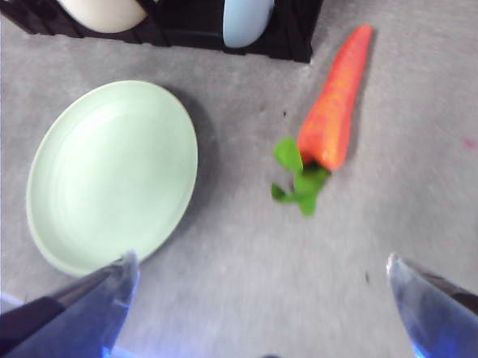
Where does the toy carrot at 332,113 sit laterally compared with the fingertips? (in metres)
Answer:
0.055 m right
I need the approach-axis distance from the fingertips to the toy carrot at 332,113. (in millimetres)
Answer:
approx. 187 mm
